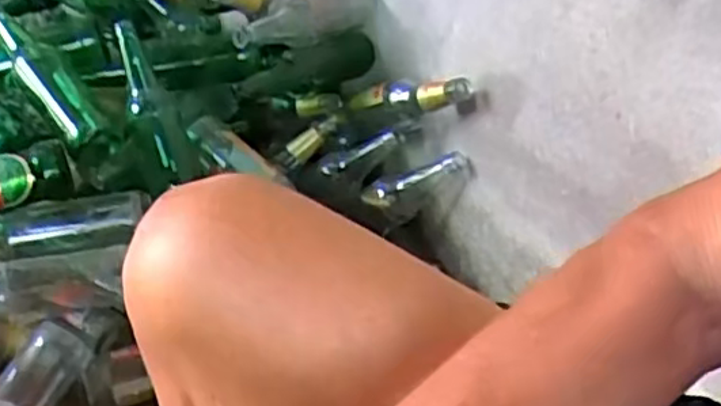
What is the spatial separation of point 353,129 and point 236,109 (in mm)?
177

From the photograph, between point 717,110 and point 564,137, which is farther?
point 564,137

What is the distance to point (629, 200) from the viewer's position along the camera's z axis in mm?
791

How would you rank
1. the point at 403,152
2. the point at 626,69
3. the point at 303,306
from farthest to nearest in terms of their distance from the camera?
1. the point at 403,152
2. the point at 626,69
3. the point at 303,306

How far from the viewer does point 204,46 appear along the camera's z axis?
1108mm

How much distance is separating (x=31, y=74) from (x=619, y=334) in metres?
0.851

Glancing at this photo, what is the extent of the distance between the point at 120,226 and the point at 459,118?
17.59 inches

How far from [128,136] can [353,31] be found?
0.348 metres

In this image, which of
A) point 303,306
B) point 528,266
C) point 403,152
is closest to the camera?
point 303,306

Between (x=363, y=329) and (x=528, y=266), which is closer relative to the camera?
(x=363, y=329)

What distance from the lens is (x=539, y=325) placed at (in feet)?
1.172

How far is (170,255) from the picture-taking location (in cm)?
41.2

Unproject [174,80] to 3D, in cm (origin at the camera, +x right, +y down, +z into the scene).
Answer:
(-26.3, -17.2, 110.6)

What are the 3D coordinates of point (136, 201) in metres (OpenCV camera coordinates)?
(-0.284, -0.002, 0.984)

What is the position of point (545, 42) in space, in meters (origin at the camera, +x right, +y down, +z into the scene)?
(0.199, -0.173, 0.882)

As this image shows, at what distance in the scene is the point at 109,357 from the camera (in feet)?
2.987

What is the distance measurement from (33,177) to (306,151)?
0.389 metres

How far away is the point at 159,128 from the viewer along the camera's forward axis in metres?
1.005

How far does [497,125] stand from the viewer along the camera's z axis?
959 millimetres

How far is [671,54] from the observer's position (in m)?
0.730

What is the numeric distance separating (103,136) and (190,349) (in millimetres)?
613

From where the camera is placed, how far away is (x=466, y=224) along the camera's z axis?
1068 mm

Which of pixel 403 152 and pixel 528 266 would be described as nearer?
pixel 528 266
